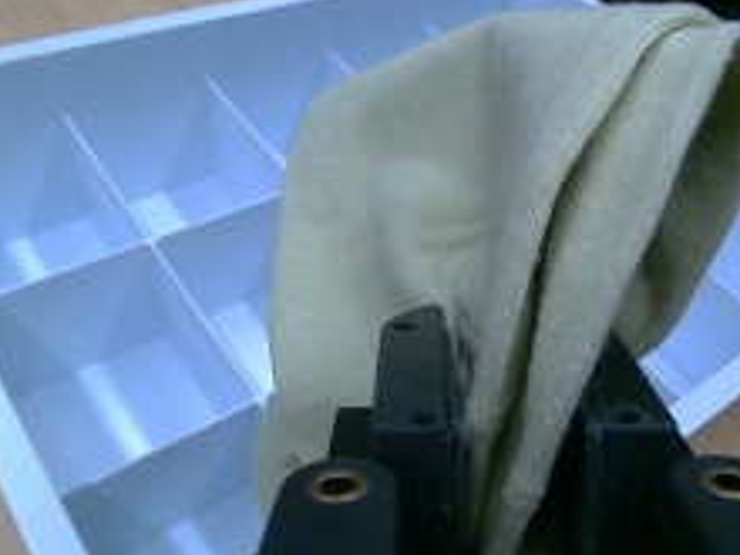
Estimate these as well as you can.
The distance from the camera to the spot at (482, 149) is 0.107m.
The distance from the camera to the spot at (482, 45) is 0.108m.
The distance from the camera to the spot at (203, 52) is 0.297m.
